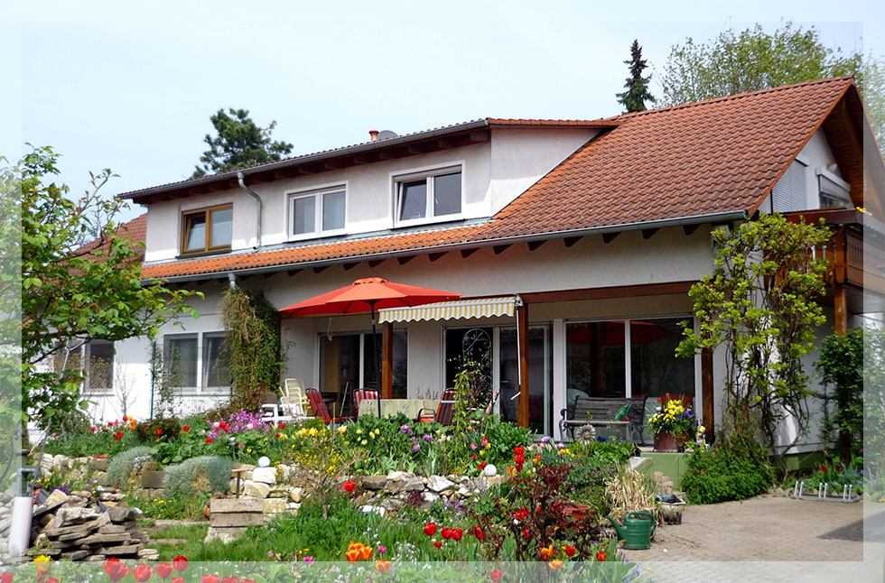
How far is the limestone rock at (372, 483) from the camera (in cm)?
945.3
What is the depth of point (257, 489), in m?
9.719
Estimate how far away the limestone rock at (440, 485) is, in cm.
947.7
